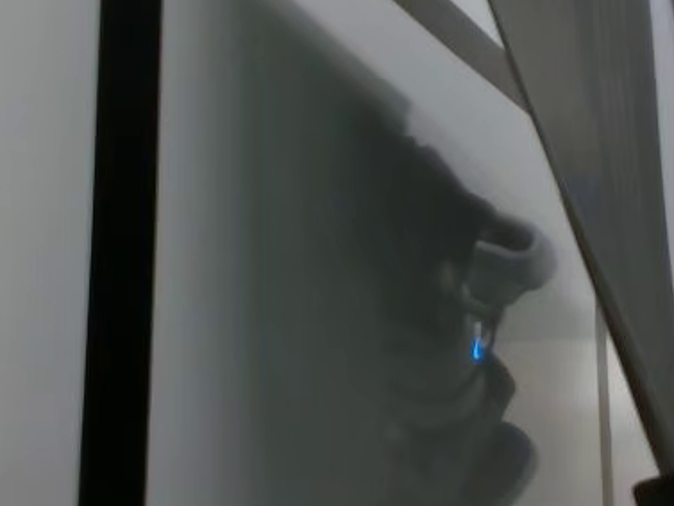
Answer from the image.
**I'd like the distance from the camera to point x=0, y=167.
a: 36.8 centimetres b: 146.3 centimetres c: 73.4 centimetres d: 18.4 centimetres**
d

**I'd like the distance from the camera to point x=285, y=22.
a: 56.6 centimetres b: 26.1 centimetres**
b

**I'd like the distance from the camera to point x=49, y=179.
a: 38.5 centimetres b: 76.8 centimetres c: 9.7 centimetres d: 19.3 centimetres**
d

**I'd like the distance from the camera to point x=38, y=208.
a: 19.0 centimetres b: 40.7 centimetres**
a

**I'd like the distance from the camera to point x=18, y=104.
a: 28.9 centimetres b: 44.4 centimetres c: 18.9 centimetres**
c

